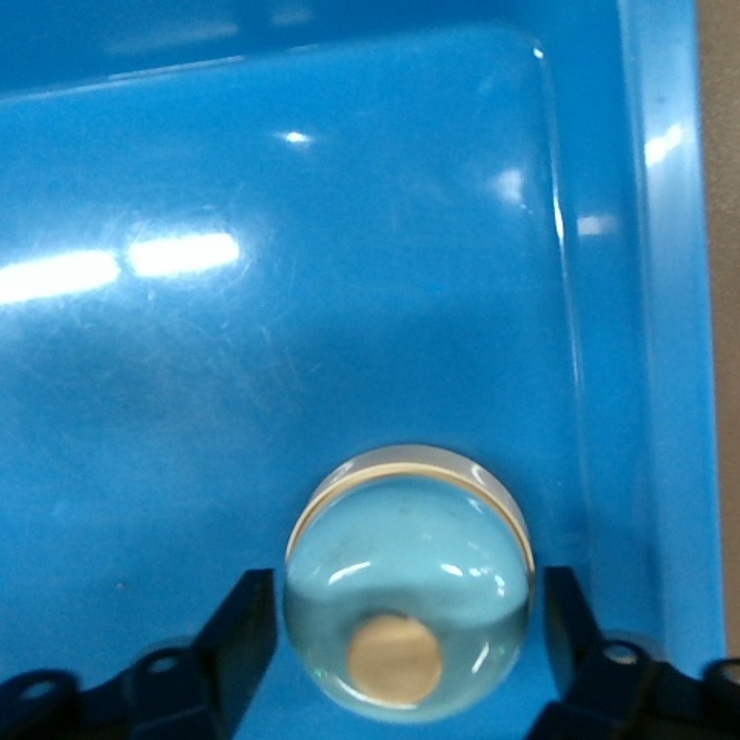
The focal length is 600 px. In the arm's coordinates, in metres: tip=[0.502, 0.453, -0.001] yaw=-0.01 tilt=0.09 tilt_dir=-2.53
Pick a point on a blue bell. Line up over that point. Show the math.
Blue bell: at (409, 580)
Where the gripper would land: (408, 589)
Gap right in the image ≈ 0.005 m
Gap up in the image ≈ 0.020 m
Image right, in the arm's axes = (cos(yaw), sin(yaw)) = (cos(-0.01), sin(-0.01)) = (1.000, -0.010)
Image up, in the arm's axes = (-sin(yaw), cos(yaw)) = (0.010, 1.000)
Move = gap right · image right + gap up · image up = 0.005 · (1.000, -0.010) + 0.020 · (0.010, 1.000) = (0.005, 0.020) m
Goal = tip + move = (0.502, 0.453) + (0.005, 0.020) = (0.507, 0.473) m
Length of the move = √(0.005² + 0.020²) = 0.021 m
Lined up to begin with (within 0.02 m)? 0.021 ≥ 0.02, so no
